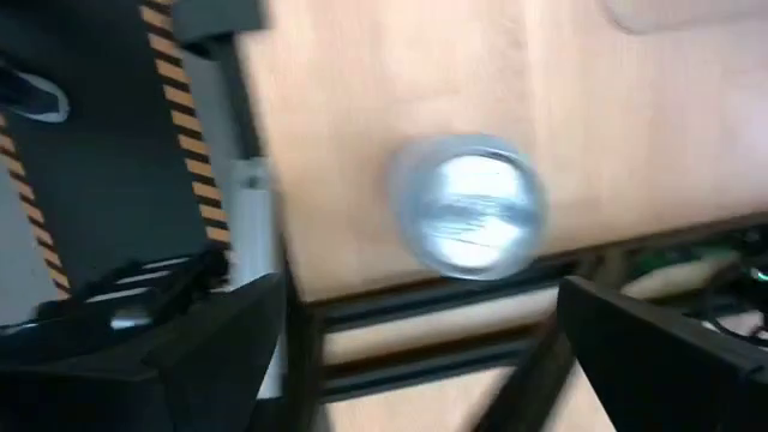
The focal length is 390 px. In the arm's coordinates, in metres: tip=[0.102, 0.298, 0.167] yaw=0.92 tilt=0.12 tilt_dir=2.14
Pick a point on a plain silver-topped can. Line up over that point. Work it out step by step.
Plain silver-topped can: pixel (468, 203)
Spot straight below the gripper: (405, 229)
Error right in the image ≈ 0.025 m
Error up in the image ≈ 0.012 m
Image right, in the arm's axes = (cos(yaw), sin(yaw)) = (cos(0.92), sin(0.92)) = (0.606, 0.796)
Image up, in the arm's axes = (-sin(yaw), cos(yaw)) = (-0.796, 0.606)
Move = error right × image right + error up × image up = 0.025 × (0.606, 0.796) + 0.012 × (-0.796, 0.606) = (0.006, 0.027) m
Target = tip + move = (0.102, 0.298) + (0.006, 0.027) = (0.108, 0.325) m
Distance to move = √(0.006² + 0.027²) = 0.028 m
Lined up before the move (within 0.02 m)? 0.028 ≥ 0.02, so no
